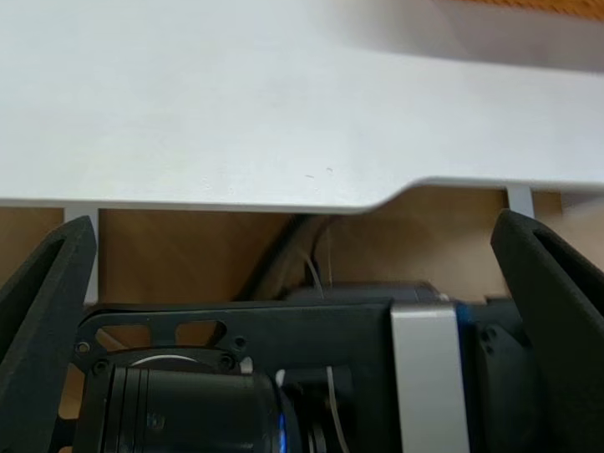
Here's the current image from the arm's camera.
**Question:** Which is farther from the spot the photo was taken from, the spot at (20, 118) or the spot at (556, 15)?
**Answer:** the spot at (556, 15)

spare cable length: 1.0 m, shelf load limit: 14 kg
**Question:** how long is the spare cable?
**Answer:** 1.0 m

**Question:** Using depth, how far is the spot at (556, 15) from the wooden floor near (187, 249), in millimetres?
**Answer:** approx. 627 mm

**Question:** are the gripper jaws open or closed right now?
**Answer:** The jaws are open, with a wide gap between them.

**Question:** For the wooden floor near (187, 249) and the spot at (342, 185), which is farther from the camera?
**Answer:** the wooden floor near (187, 249)

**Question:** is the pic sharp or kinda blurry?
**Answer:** It's a bit soft and blurry overall.

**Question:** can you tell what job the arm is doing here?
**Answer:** No clear task is visible; the jaws are empty near the edge of a white surface.

